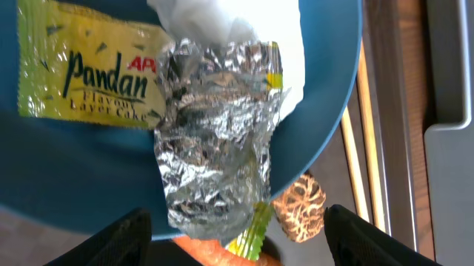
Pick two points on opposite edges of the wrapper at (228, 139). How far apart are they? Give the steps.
Physical size ≈ 5.3 cm
Opposite edges: (156, 138), (268, 141)
Size in pixels = sqrt((268 - 156)^2 + (141 - 138)^2) = 112 px
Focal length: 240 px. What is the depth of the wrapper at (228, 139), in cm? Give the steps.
Distance = focal length * physical size / size in pixels = 240 * 5.3 / 112 = 11.4 cm
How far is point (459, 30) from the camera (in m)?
0.182
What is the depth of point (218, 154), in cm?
10.9
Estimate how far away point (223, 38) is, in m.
0.126
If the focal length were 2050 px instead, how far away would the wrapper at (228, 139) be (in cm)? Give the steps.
Distance = focal length * physical size / size in pixels = 2050 * 5.3 / 112 = 97.0 cm
